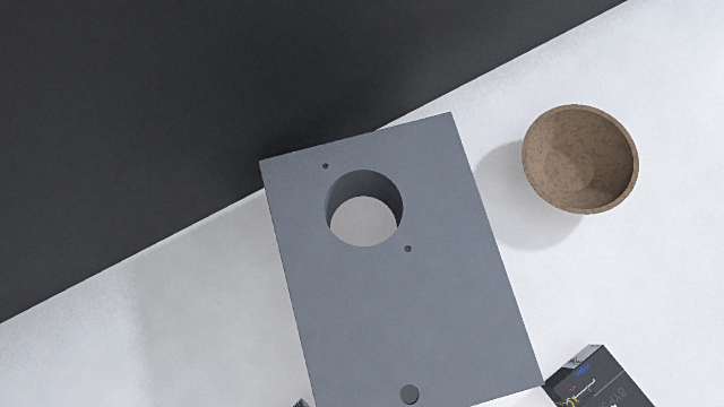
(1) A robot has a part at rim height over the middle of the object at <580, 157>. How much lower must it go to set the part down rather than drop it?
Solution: 2.3 centimetres
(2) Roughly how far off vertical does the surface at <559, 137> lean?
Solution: 52 degrees
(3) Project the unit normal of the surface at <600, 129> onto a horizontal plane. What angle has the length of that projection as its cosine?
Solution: 40 degrees
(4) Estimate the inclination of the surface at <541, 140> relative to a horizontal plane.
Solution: 43 degrees
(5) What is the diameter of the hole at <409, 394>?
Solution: 1.2 centimetres
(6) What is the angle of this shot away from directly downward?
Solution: 15 degrees
